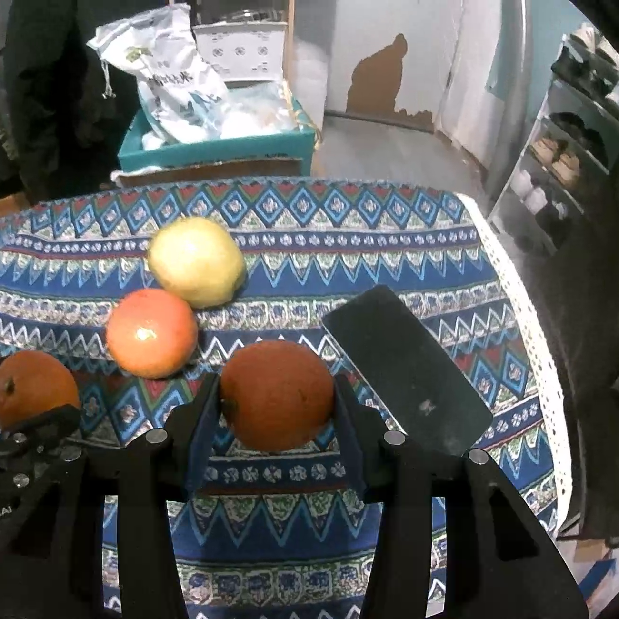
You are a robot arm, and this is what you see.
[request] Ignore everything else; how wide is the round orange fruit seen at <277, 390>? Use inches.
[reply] 1.6 inches.
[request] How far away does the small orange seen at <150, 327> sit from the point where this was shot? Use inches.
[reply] 7.0 inches.
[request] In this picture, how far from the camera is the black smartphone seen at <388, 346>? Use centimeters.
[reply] 21.8 centimeters.
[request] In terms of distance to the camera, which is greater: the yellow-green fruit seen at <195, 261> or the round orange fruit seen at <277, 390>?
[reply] The yellow-green fruit.
